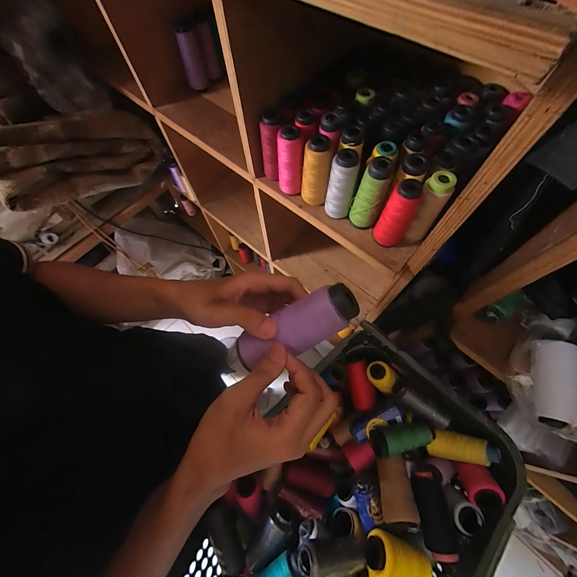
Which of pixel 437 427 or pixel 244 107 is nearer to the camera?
pixel 244 107

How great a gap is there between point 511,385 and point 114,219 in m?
1.07

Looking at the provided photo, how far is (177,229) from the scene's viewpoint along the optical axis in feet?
4.15

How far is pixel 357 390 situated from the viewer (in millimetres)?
552

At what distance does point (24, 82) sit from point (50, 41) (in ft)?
0.35

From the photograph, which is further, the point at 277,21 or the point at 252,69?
the point at 252,69

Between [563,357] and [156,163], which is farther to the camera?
[156,163]

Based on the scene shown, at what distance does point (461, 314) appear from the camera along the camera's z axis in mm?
394

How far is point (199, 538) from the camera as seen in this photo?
48.5cm

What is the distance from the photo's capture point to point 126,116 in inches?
26.59

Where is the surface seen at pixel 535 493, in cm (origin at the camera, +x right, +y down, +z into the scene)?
(63.8, 52.9, 65.9)

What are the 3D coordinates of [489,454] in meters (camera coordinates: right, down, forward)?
(0.350, 0.289, 0.445)

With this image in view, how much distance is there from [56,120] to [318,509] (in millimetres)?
1013

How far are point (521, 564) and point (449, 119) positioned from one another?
1.57m

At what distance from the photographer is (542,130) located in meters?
0.20

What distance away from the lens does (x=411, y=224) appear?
393mm

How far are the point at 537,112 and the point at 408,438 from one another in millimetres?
497

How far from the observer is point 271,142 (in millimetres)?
414

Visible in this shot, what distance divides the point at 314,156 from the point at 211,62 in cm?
43.0

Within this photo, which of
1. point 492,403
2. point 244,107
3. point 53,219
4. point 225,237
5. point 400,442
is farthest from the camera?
point 225,237

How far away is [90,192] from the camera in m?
0.65

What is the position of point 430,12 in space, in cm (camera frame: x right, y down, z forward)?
(9.7, -18.9, 17.5)

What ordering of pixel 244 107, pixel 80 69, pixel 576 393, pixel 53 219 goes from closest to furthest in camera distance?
pixel 576 393, pixel 244 107, pixel 80 69, pixel 53 219
